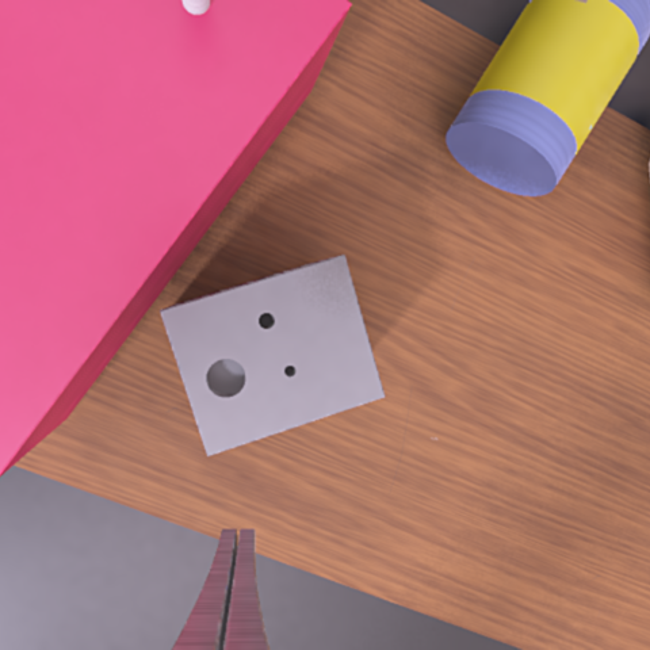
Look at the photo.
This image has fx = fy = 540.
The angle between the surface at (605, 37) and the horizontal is 4 deg.
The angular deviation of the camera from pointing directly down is 12 deg.
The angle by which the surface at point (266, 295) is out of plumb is 90 deg.
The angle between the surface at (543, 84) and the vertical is 70 deg.
